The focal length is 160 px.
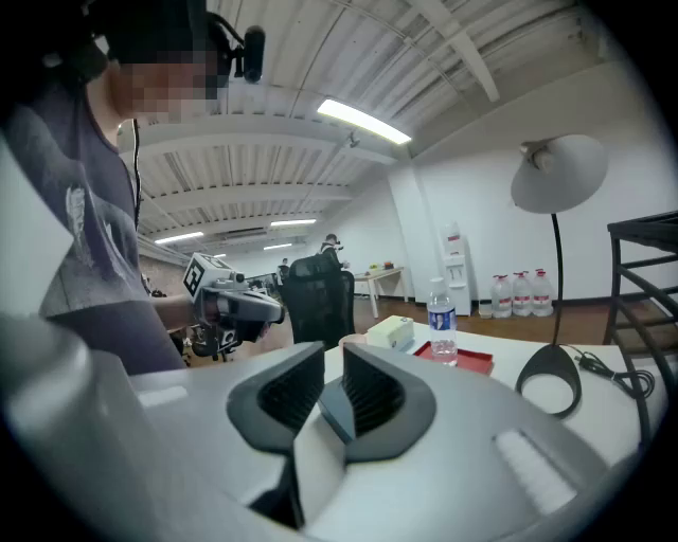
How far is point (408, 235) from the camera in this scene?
8.503ft

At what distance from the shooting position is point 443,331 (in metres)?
0.304

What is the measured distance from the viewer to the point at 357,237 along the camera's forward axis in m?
3.997

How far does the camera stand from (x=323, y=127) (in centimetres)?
160.0

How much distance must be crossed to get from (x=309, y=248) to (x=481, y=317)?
4746 mm

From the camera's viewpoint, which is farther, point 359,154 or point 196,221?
point 196,221

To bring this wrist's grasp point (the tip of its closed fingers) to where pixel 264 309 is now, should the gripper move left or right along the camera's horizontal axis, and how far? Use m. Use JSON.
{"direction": "left", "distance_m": 0.095}

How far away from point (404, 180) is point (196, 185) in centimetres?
361.6

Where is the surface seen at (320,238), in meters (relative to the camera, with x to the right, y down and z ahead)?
(-0.529, -0.912, 5.200)

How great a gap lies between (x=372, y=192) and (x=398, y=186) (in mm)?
855

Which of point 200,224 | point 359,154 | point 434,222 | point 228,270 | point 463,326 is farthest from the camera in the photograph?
point 200,224

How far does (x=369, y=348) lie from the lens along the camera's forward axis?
0.093 m

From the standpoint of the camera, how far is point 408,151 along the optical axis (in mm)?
2212

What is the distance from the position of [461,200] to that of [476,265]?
3.078ft

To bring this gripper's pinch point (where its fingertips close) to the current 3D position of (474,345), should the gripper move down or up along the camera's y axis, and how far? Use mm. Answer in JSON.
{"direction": "down", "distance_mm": 178}

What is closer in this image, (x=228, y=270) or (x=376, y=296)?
(x=228, y=270)

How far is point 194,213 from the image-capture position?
109.70 inches

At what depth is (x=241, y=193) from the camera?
2.601m

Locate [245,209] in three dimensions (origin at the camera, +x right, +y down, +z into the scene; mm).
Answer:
(-2248, -1414, 3514)

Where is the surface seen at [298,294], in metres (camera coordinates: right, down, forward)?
(-0.261, 0.195, 1.064)

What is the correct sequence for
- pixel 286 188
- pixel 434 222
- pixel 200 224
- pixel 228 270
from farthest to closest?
1. pixel 200 224
2. pixel 286 188
3. pixel 434 222
4. pixel 228 270

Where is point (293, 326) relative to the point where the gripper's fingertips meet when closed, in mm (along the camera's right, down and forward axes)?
(-287, 365, 943)

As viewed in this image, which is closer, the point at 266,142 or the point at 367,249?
the point at 266,142

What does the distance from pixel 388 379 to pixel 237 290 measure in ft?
0.902

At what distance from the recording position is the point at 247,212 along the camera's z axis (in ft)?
12.200

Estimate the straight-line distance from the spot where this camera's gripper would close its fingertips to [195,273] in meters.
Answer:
0.247

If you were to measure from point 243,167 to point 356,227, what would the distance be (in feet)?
9.144
